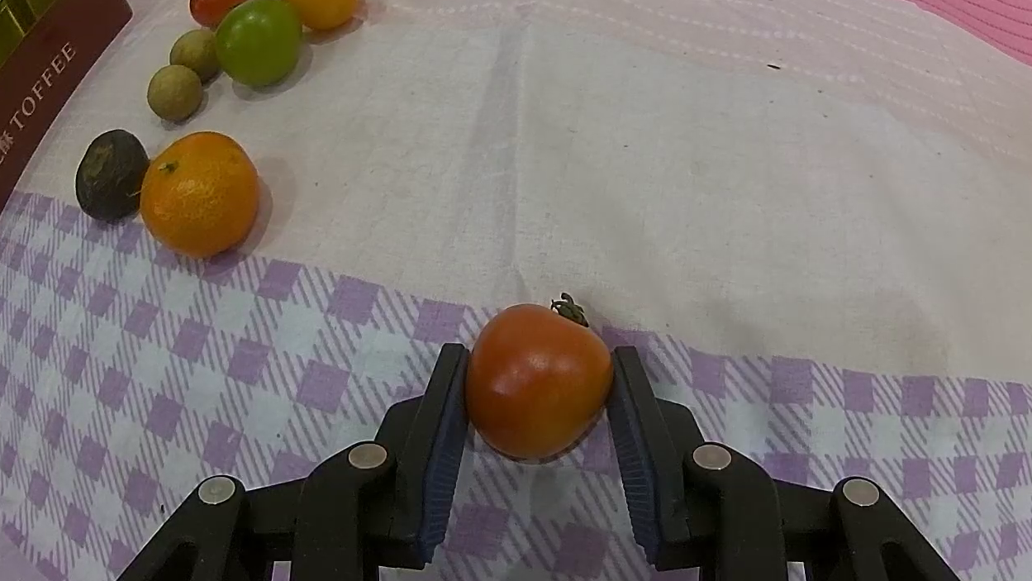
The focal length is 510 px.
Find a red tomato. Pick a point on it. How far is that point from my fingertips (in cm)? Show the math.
Where the fingertips would meet: at (538, 369), depth ≈ 12.9 cm
Red tomato: at (540, 371), depth ≈ 10.0 cm
Forward = object depth - fingertip depth = 10.0 - 12.9 = -2.9 cm
Right of the fingertips ≈ 0.0 cm
Down from the fingertips ≈ -0.8 cm
Straight-line distance = √(forward² + right² + down²) = √((-2.9)² + 0.0² + (-0.8)²) = 3.0 cm
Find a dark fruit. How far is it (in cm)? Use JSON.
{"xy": [113, 166], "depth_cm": 13.9}
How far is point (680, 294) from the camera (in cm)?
13.8
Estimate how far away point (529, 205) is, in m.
0.153
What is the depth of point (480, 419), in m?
0.104
